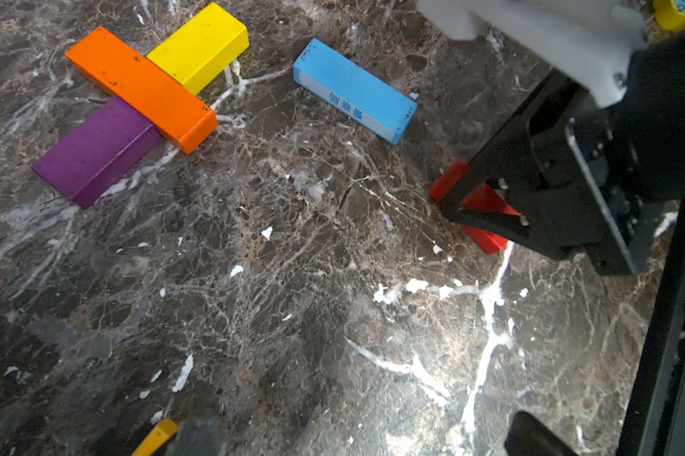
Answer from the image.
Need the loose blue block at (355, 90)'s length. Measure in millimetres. 87 millimetres
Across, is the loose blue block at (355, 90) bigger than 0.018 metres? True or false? true
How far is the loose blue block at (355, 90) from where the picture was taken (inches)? 8.3 inches
